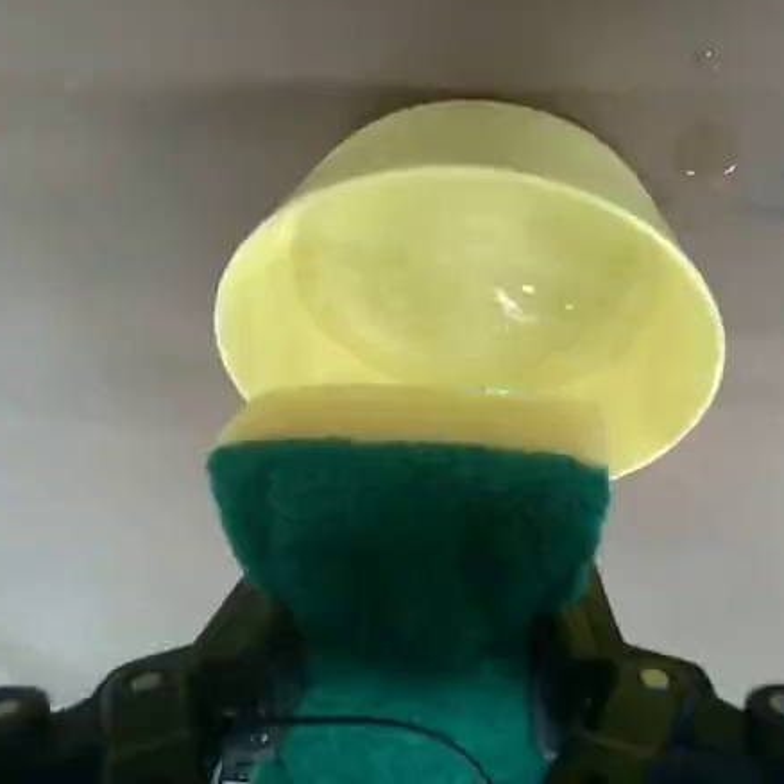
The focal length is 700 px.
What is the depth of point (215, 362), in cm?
24.2
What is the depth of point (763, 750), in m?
0.091
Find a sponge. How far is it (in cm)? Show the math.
Pixel: (416, 519)
Edges: (220, 517), (570, 600)
Size in pixels = √((570 - 220)² + (600 - 517)²) = 360 px
True size ≈ 6.0 cm
Depth = focal length × true size / size in pixels = 700 × 6.0 / 360 = 11.7 cm
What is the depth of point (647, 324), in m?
0.183
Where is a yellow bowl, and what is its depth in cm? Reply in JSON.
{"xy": [475, 246], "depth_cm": 18.5}
